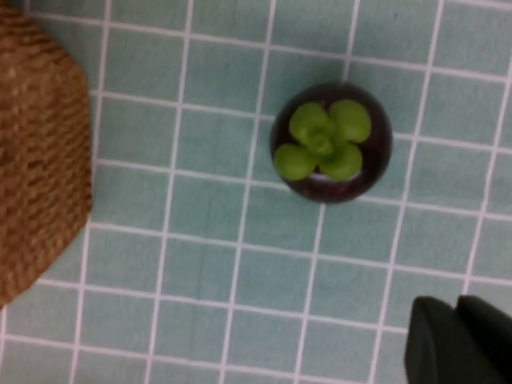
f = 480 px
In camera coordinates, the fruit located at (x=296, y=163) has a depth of 24.4 cm.
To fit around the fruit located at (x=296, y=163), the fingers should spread 2.0 cm.
